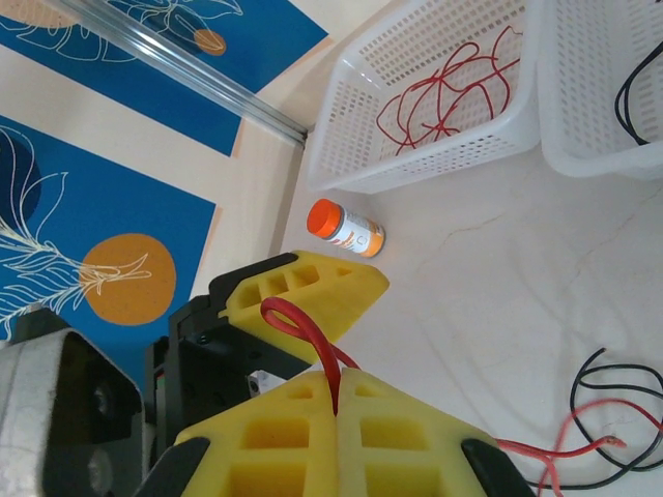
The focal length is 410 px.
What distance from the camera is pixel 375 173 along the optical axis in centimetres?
49.2

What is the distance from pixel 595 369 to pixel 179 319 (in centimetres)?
33.9

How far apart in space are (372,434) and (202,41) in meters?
0.83

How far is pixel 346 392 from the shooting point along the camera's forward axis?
80 mm

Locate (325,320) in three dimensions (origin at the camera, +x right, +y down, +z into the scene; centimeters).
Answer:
(-0.2, 3.0, 17.2)

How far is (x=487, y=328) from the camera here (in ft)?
1.41

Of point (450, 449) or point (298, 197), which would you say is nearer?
point (450, 449)

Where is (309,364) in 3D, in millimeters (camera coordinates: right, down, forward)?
(-10, 56, 196)

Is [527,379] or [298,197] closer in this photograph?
[527,379]

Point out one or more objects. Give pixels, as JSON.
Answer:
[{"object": "red cable", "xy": [329, 364]}]

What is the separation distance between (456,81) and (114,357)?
693 millimetres

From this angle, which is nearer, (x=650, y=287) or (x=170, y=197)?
(x=650, y=287)

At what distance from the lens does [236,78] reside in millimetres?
826

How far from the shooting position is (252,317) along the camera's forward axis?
6.29 inches

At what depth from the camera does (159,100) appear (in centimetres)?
77.1

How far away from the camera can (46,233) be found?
63.7cm

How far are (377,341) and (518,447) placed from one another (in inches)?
8.47

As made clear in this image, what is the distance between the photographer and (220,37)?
2.389 ft
